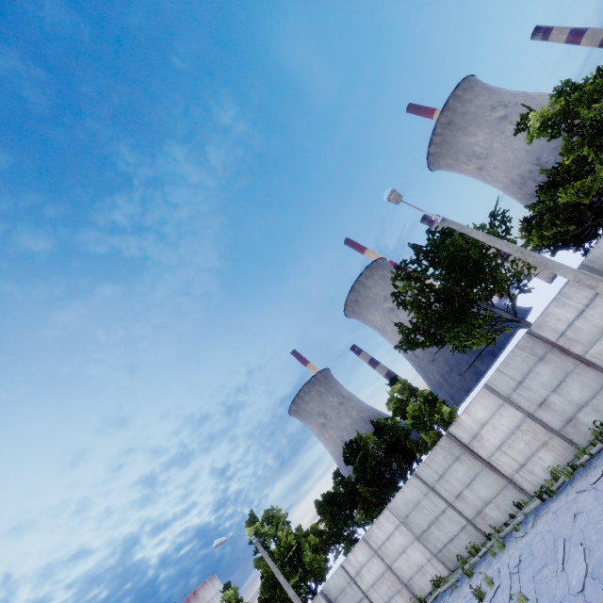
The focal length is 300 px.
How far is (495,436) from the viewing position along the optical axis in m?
13.0

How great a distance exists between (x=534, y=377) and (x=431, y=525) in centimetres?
893

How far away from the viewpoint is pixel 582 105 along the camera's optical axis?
1267 centimetres

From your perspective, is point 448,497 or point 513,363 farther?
point 448,497

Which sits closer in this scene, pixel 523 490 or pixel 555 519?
pixel 555 519

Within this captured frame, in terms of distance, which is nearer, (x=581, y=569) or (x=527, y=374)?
(x=581, y=569)

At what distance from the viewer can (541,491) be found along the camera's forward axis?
11203 mm

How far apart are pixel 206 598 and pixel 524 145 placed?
370 feet

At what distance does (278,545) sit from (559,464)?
70.9 feet

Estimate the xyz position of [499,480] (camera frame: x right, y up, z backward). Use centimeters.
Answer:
(850, -769, -1292)

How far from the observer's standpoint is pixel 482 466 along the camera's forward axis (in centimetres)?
1325

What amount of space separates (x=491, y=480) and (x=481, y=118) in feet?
296

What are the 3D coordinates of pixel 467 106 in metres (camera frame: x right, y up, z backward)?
(42.50, 49.73, -77.06)

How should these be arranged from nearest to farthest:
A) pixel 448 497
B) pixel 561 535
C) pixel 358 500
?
pixel 561 535 → pixel 448 497 → pixel 358 500

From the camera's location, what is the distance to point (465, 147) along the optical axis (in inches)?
3137

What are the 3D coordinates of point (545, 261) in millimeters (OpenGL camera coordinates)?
(8444, 1388, -10453)

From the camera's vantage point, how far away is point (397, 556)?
16.1 metres

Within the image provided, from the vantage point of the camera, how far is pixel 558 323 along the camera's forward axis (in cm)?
1143

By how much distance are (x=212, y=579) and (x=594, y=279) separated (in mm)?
74249

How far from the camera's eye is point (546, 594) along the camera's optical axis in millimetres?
8086

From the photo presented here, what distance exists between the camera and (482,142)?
76.4m

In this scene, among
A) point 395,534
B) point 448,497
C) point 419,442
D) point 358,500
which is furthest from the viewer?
point 358,500

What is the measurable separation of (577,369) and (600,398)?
1141mm
